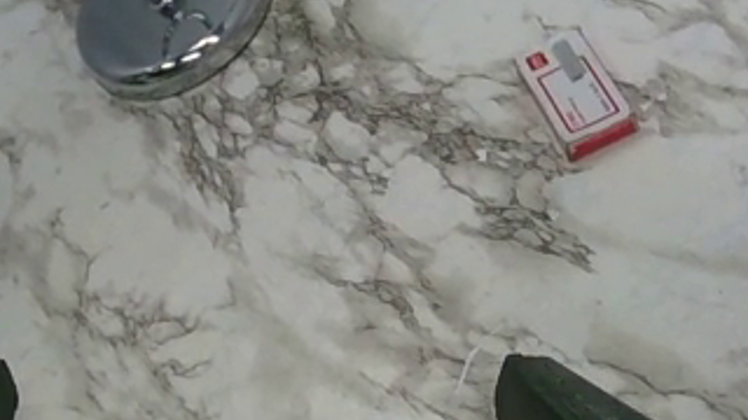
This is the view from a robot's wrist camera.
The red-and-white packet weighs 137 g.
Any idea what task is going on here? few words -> Unclear, possibly reaching for the small box
Looking at the picture, what's the actual width of the small red-and-white card at pixel (573, 92) (centimetres)? Leave out the unit. -> 3.9
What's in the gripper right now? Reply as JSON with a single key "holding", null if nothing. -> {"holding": null}
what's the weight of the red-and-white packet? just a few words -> 137 g
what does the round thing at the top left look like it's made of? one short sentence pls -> It looks like polished, chrome-like metal.
